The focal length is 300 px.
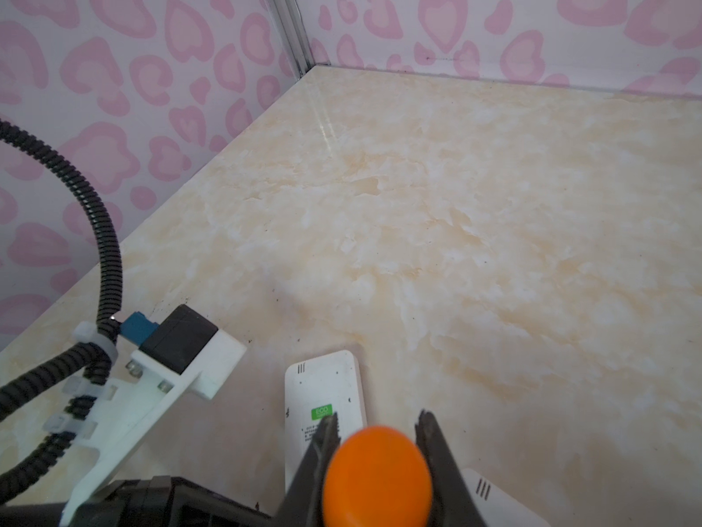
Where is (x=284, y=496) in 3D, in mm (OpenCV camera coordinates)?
(-14, 46, 64)

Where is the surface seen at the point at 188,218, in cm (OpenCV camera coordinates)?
(-20.5, -5.3, 39.6)

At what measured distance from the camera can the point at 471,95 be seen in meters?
0.38

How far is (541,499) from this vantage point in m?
0.16

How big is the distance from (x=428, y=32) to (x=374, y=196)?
285mm

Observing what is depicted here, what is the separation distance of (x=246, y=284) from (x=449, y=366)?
0.21 metres

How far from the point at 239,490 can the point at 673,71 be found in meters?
0.56

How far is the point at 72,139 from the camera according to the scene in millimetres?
408

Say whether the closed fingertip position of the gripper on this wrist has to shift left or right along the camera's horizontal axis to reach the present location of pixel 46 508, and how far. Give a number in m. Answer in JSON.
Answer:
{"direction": "left", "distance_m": 0.131}

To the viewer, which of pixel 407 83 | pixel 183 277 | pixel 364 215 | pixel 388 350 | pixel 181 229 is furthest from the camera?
pixel 407 83

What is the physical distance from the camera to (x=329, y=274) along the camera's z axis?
0.941ft

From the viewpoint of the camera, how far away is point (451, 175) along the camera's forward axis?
1.026 ft

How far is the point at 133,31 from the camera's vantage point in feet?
1.36

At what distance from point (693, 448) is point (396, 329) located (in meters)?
0.18

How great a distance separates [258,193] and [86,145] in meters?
0.24

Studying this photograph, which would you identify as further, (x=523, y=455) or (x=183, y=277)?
(x=183, y=277)

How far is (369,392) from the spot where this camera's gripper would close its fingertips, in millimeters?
130

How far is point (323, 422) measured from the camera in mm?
94

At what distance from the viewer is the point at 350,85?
479 millimetres

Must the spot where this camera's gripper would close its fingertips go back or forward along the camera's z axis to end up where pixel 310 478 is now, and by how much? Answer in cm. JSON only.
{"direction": "back", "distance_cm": 2.4}

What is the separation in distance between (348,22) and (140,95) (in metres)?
0.34

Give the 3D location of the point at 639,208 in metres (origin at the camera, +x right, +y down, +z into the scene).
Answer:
(0.248, -0.044, 0.233)

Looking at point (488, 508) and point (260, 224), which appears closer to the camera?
point (488, 508)

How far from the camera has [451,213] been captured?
11.24 inches

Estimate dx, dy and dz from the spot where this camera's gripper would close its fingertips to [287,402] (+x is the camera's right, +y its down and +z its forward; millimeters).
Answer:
(-51, 42, 120)

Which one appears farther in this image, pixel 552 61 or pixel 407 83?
pixel 407 83

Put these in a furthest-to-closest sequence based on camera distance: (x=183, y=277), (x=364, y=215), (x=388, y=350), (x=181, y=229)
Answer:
(x=181, y=229) > (x=183, y=277) > (x=364, y=215) > (x=388, y=350)
